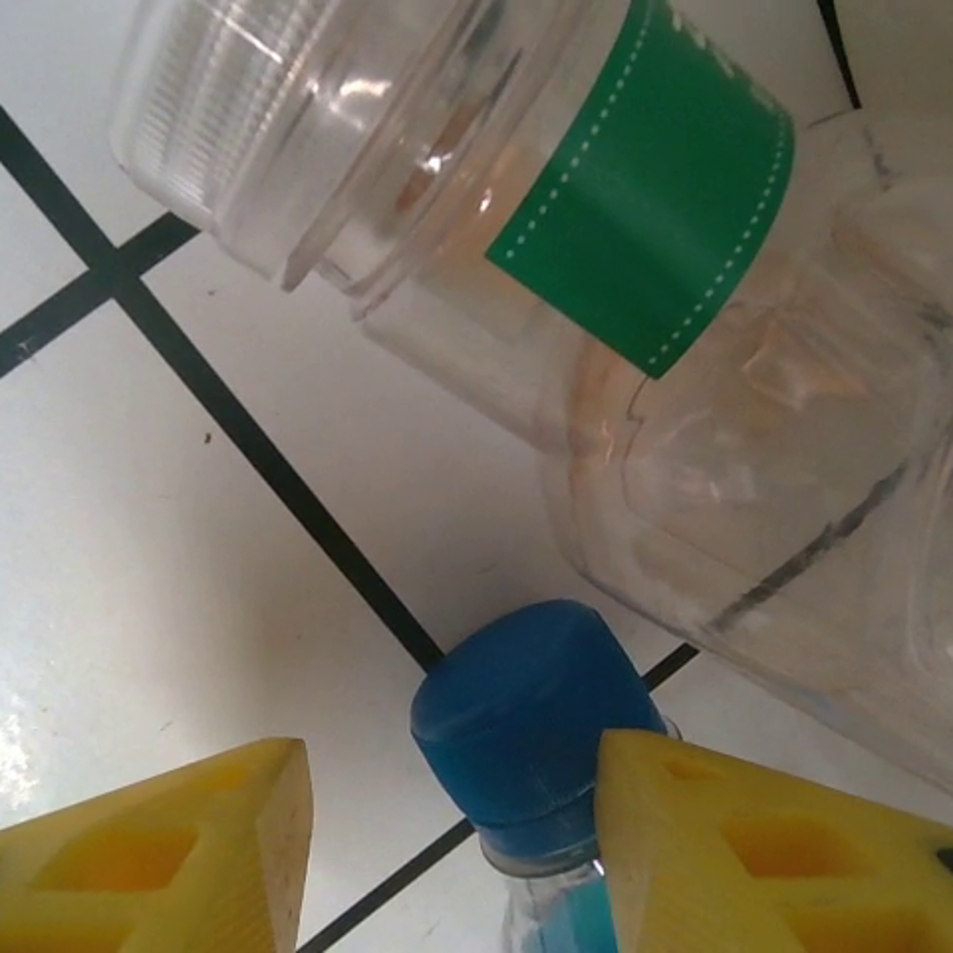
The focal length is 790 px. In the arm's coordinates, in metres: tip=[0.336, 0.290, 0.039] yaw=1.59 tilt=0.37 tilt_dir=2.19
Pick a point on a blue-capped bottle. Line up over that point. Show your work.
Blue-capped bottle: pixel (517, 709)
Going straight down, the gripper lands at: (451, 774)
Error right in the picture: about 0.007 m
Error up in the picture: about 0.009 m
Picture right, in the arm's axes = (cos(yaw), sin(yaw)) = (cos(1.59), sin(1.59)) = (-0.019, 1.000)
Picture up, in the arm's axes = (-sin(yaw), cos(yaw)) = (-1.000, -0.019)
Move = error right * picture right + error up * picture up = 0.007 * (-0.019, 1.000) + 0.009 * (-1.000, -0.019) = (-0.009, 0.007) m
Goal = tip + move = (0.336, 0.290) + (-0.009, 0.007) = (0.327, 0.297) m
Distance to move = sqrt((-0.009)^2 + 0.007^2) = 0.011 m
Already lined up (within 0.02 m)? 0.011 < 0.02, so yes
